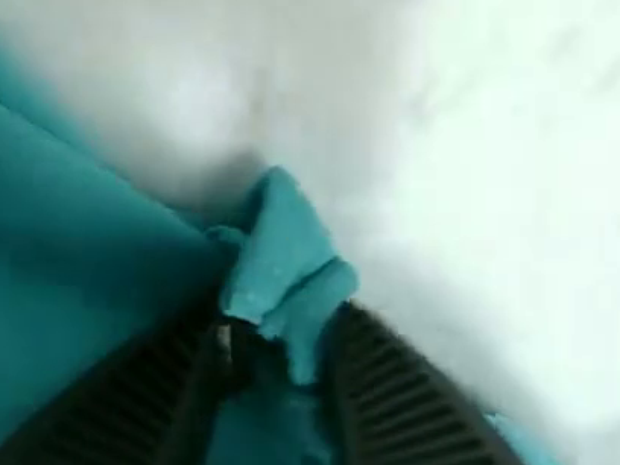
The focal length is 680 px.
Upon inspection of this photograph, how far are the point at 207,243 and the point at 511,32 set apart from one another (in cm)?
5.8

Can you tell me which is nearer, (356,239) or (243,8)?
(243,8)

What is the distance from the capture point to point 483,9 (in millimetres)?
95

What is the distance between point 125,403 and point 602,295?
0.274ft

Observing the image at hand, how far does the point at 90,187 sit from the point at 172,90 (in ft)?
0.07

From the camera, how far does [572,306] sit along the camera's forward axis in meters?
0.13

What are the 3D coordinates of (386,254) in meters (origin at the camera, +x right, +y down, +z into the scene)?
(0.014, 0.004, 0.121)

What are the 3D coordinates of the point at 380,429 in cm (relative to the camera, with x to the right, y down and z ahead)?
(1.0, 2.7, 9.6)

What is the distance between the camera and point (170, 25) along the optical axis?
3.89 inches

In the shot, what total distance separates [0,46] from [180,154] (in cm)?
3.1

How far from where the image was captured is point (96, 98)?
10.6 centimetres

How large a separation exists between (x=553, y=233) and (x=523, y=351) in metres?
0.03

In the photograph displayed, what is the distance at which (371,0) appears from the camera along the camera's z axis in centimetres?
9.5

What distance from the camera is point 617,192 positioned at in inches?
4.37

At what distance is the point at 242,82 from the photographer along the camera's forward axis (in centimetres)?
10.3

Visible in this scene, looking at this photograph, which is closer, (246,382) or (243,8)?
(243,8)

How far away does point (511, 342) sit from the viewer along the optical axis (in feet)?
0.43

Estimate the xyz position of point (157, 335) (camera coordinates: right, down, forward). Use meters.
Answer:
(-0.025, 0.017, 0.112)

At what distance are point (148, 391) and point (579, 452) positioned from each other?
0.323ft

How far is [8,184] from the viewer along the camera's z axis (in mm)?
110

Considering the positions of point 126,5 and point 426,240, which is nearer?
point 126,5
